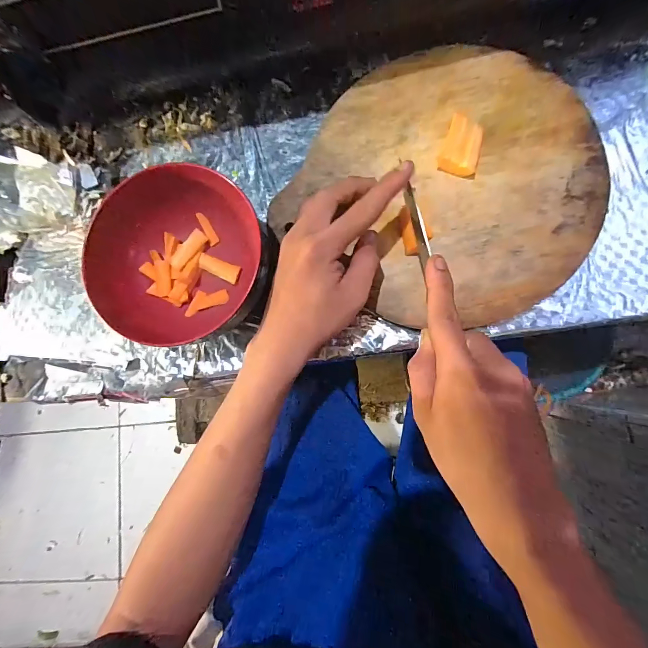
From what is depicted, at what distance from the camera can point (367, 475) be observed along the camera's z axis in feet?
1.143

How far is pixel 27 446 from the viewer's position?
0.987m

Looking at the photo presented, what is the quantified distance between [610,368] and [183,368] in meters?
0.988

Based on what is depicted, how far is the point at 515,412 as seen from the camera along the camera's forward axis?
0.177 m

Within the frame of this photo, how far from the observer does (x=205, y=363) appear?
30.4 centimetres

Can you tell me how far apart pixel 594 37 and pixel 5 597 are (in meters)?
1.743

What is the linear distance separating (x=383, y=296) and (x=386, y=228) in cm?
5.7

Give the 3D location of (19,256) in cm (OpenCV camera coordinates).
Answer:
(-32.0, -7.1, 34.3)

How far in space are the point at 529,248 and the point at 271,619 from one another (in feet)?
1.260

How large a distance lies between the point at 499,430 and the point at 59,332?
390mm

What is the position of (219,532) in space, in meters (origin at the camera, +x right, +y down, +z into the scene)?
(-0.078, 0.155, 0.243)

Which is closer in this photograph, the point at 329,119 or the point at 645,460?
the point at 329,119

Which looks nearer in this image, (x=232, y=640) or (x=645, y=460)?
(x=232, y=640)

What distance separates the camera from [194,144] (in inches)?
12.82

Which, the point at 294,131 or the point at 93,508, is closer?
the point at 294,131

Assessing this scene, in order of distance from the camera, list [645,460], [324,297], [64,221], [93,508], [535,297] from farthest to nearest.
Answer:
[93,508] → [645,460] → [64,221] → [535,297] → [324,297]

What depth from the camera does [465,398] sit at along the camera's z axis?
0.179m

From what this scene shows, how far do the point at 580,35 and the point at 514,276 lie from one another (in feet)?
0.787

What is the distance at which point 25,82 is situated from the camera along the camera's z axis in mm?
245

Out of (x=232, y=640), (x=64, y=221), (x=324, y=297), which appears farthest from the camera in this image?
(x=64, y=221)

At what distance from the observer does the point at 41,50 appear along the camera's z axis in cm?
24.3

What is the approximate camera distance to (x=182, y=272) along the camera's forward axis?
297mm

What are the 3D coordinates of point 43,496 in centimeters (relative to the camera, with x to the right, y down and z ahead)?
(-86.7, 53.3, 100.7)
